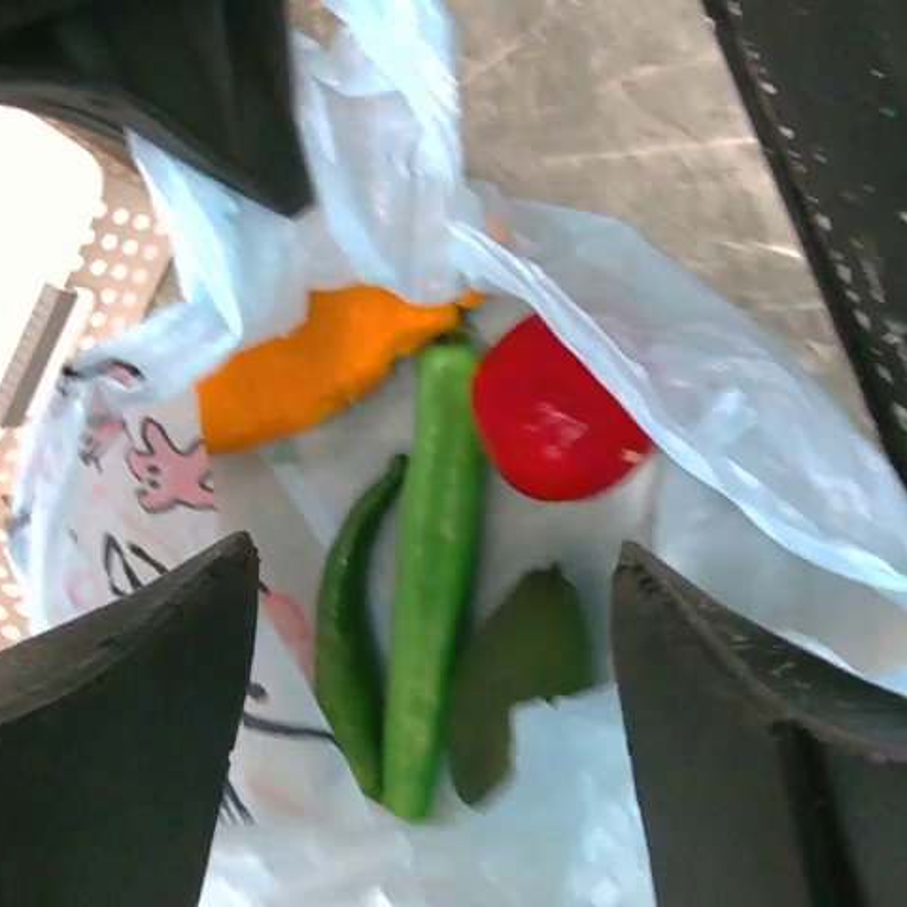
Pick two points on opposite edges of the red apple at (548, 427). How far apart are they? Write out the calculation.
Actual size: about 6.8 cm
Edges: (484, 359), (607, 489)
Size in the image = sqrt((607 - 484)^2 + (489 - 359)^2) = 179 px
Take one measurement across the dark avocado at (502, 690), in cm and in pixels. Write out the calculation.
Actual size: about 8.6 cm
Edges: (446, 751), (581, 606)
Size in the image = sqrt((581 - 446)^2 + (751 - 606)^2) = 198 px
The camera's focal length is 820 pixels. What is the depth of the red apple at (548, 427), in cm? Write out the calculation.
Depth = focal length * actual size / size in the image = 820 * 6.8 / 179 = 31.2 cm
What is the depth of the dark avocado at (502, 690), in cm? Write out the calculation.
Depth = focal length * actual size / size in the image = 820 * 8.6 / 198 = 35.6 cm
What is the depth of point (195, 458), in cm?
30.8
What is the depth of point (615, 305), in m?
0.326
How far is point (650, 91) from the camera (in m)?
0.351
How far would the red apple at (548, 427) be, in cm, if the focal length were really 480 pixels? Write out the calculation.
Depth = focal length * actual size / size in the image = 480 * 6.8 / 179 = 18.2 cm
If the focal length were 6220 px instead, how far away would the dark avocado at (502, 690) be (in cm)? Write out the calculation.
Depth = focal length * actual size / size in the image = 6220 * 8.6 / 198 = 270.2 cm
